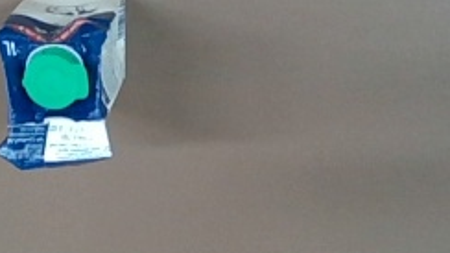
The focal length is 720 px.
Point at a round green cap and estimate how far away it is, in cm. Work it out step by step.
Pixel: (56, 82)
Endpoints: (40, 46), (68, 104)
Span in pixels = √((68 - 40)² + (104 - 46)²) = 64 px
True span ≈ 3.4 cm
Distance = focal length · true span / span in pixels = 720 · 3.4 / 64 = 38.2 cm
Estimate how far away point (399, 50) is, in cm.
56.8
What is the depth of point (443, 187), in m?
0.59
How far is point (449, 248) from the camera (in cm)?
60.6
